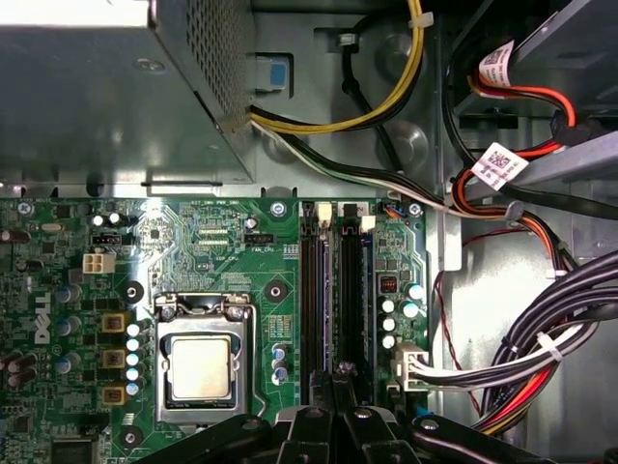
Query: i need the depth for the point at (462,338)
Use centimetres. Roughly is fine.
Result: 22 cm
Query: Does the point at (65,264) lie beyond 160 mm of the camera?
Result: Yes
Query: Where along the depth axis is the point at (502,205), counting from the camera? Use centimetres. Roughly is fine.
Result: 18 cm
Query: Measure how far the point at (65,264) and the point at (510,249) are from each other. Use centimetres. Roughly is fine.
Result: 25 cm
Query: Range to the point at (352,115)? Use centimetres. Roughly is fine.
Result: 22 cm
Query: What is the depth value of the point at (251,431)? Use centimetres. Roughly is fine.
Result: 9 cm
